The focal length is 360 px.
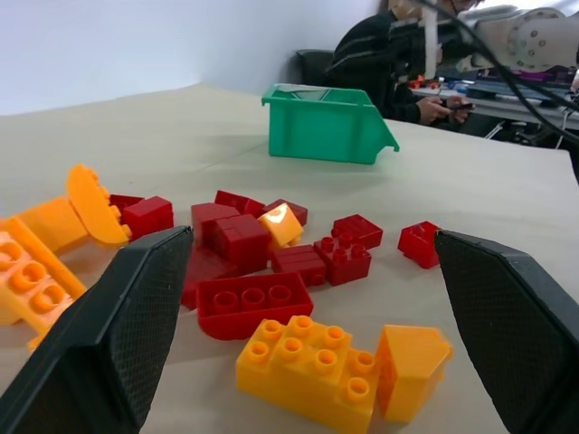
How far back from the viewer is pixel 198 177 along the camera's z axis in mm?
406

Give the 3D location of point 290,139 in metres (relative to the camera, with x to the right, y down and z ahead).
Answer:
(0.002, -0.103, 0.467)

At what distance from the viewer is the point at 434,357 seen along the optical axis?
0.518 ft

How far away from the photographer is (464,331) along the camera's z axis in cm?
8.6

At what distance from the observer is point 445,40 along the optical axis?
369 mm

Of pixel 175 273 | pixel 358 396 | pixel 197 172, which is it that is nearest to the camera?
pixel 175 273

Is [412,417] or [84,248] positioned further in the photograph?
[84,248]

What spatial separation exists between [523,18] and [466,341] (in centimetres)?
39.5

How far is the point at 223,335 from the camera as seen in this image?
0.192 meters

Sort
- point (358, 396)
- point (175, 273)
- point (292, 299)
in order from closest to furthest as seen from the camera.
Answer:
point (175, 273)
point (358, 396)
point (292, 299)

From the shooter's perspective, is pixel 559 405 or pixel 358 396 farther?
pixel 358 396

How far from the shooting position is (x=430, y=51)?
372 millimetres

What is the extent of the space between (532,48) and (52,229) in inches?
17.66

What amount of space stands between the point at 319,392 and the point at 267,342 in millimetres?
35

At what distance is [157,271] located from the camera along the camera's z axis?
0.075 meters

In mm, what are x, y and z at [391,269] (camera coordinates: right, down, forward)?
(78, 39, 270)

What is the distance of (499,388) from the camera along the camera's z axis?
7.2 centimetres

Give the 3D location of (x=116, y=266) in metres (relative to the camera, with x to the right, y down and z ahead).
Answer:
(-0.034, 0.010, 0.070)

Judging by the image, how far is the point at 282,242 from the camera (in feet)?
0.858

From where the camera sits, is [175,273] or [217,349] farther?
[217,349]

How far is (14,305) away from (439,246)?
7.91 inches

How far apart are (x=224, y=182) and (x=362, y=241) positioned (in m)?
0.187

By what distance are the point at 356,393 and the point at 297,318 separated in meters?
0.042
